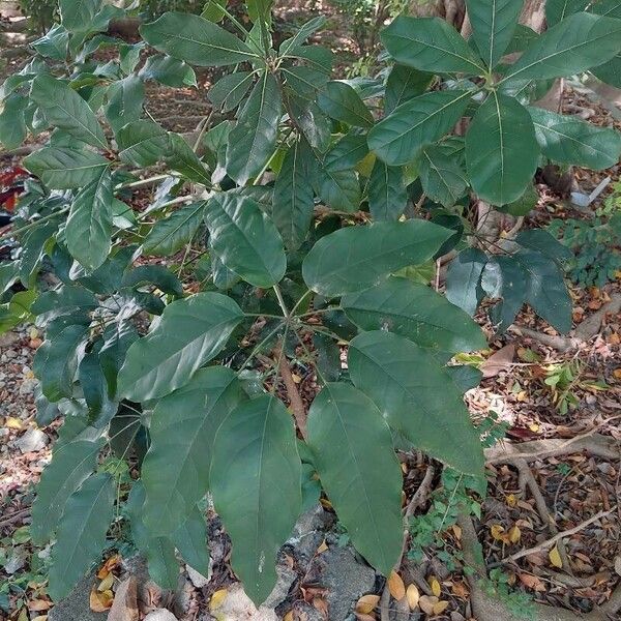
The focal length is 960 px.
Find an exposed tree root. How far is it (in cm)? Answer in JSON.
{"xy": [555, 448], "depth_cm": 184.7}
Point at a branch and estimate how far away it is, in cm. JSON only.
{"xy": [553, 539], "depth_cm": 168.5}
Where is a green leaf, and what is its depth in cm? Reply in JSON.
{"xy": [259, 492], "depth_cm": 96.6}
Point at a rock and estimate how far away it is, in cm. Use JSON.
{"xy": [344, 580], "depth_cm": 162.5}
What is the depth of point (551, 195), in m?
2.416
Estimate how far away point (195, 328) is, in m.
1.031
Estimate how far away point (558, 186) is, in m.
2.406
